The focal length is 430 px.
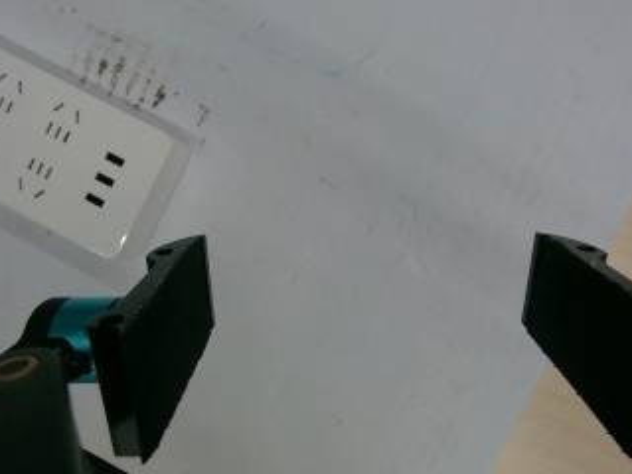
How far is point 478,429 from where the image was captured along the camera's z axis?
27.8cm

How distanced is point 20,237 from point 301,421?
0.230 meters

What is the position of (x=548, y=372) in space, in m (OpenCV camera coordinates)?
(0.154, 0.090, 0.281)

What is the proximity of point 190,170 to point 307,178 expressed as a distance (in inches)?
3.11

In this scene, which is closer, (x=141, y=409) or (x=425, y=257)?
(x=141, y=409)

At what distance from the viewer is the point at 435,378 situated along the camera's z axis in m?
0.280

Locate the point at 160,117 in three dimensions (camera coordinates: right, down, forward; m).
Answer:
(-0.105, -0.081, 0.291)

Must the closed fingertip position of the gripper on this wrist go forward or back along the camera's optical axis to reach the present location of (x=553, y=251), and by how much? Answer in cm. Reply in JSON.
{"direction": "back", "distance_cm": 2.0}

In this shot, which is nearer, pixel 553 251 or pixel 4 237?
pixel 553 251

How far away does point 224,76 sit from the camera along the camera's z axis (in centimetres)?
28.9

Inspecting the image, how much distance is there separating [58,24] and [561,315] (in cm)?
34.9

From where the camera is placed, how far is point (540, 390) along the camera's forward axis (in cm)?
28.1

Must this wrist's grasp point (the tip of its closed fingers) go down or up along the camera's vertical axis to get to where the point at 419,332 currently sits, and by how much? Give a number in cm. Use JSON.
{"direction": "down", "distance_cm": 5.4}

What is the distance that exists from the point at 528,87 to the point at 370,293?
17.0 cm

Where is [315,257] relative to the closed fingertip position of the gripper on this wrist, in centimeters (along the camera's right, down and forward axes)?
(-1.1, 0.5, 17.3)

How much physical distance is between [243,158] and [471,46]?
0.550ft

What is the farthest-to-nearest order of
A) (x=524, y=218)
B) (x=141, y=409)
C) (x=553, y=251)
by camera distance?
(x=524, y=218) > (x=553, y=251) > (x=141, y=409)

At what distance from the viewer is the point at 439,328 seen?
11.01 inches

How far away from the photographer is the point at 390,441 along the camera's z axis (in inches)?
11.07

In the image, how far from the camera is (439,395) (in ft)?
0.917

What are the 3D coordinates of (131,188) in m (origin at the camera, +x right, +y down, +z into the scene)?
(-0.112, -0.029, 0.262)

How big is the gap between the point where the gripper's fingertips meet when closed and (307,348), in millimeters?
185

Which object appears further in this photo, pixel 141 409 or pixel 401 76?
pixel 401 76

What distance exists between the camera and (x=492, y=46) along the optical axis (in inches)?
11.00

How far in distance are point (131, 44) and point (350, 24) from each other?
0.150 metres

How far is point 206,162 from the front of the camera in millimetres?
290

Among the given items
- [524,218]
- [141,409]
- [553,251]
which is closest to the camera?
[141,409]
